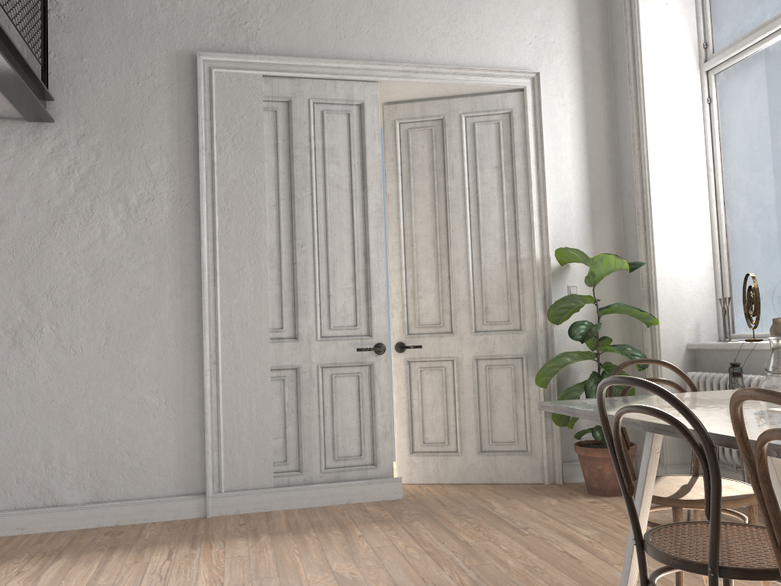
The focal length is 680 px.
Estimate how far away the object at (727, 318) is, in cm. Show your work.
Edge pixels: (725, 297), (730, 341)
Actual span ≈ 28.6 cm
Apparent span = √((730 - 725)² + (341 - 297)²) = 44 px
Depth = focal length × actual span / apparent span = 680 × 28.6 / 44 = 442.0 cm
